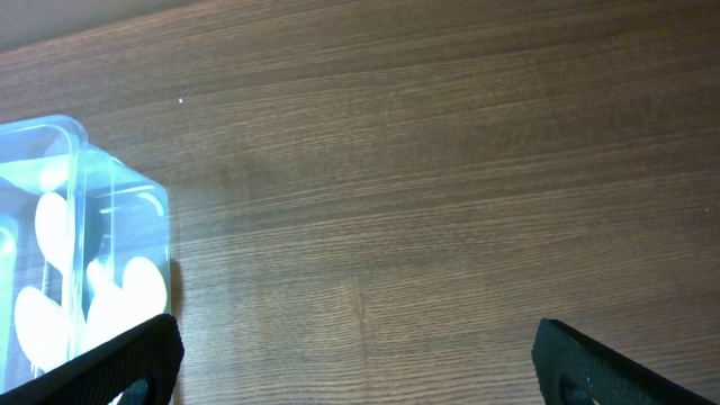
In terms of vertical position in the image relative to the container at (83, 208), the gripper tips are further down.
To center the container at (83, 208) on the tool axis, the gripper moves 22.2 cm left and 5.6 cm down.
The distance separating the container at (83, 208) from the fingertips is 29.7 cm.
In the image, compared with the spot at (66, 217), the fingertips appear lower.
